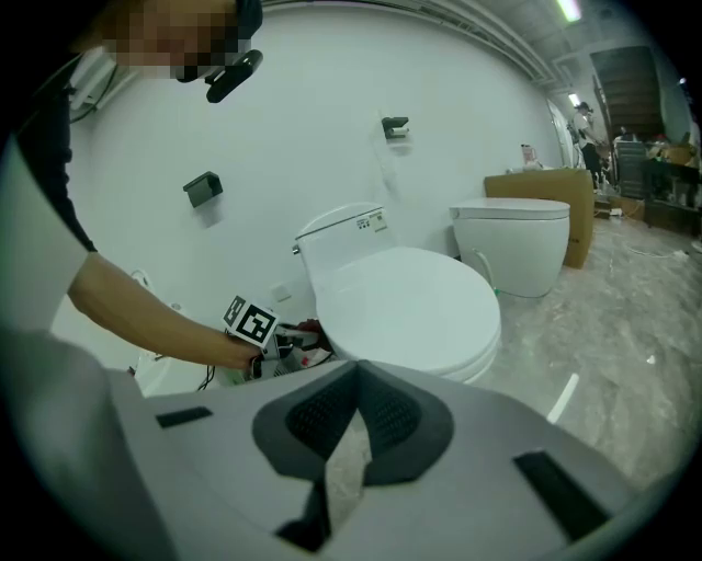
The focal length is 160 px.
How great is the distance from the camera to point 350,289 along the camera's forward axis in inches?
15.80

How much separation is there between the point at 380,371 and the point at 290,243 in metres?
0.92

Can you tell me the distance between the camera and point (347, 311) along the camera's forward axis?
0.32 meters

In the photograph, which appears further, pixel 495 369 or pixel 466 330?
pixel 495 369

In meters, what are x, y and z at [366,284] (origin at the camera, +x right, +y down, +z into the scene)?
(0.022, 0.013, 0.399)

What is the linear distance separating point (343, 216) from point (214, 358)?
58.2 centimetres

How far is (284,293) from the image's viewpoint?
94.1cm

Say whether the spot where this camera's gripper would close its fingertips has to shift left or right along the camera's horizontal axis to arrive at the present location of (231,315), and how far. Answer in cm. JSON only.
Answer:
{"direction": "left", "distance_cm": 21.3}

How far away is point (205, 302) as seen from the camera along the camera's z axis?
80.7cm

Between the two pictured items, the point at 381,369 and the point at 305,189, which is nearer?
the point at 381,369

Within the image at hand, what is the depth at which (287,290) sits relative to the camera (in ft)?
3.10

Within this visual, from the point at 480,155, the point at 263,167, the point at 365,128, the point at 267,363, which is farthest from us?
the point at 480,155

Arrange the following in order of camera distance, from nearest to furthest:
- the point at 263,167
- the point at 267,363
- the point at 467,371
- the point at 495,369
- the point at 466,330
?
the point at 467,371 → the point at 466,330 → the point at 267,363 → the point at 495,369 → the point at 263,167

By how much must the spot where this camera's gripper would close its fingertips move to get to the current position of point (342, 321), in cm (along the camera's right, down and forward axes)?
(-2.0, 2.6, 19.1)

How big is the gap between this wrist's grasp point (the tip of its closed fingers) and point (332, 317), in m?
0.22

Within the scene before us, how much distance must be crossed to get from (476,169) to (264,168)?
5.134 feet

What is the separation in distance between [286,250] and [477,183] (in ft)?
5.14

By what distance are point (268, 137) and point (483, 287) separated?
113.4 cm

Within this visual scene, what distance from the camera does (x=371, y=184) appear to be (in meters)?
0.90

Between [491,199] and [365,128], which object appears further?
[491,199]

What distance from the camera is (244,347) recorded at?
239 millimetres

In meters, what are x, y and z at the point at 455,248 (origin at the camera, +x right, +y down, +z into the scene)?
(0.789, -0.248, 1.212)

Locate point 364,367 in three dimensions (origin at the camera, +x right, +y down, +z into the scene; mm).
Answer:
(4, 56, 96)

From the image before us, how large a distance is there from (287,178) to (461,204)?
1.06 meters

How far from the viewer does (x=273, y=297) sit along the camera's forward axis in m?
0.93

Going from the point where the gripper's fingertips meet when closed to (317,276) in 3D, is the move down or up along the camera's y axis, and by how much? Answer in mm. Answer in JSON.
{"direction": "up", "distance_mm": 61}

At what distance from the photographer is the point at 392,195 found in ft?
3.14
